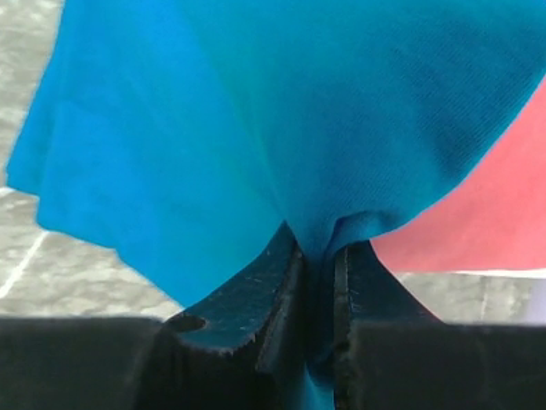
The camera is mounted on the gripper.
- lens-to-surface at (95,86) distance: 26.3cm
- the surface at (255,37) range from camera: 14.5cm
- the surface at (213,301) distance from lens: 8.8cm
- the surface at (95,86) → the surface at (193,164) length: 7.0cm
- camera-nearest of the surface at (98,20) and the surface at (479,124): The surface at (479,124)
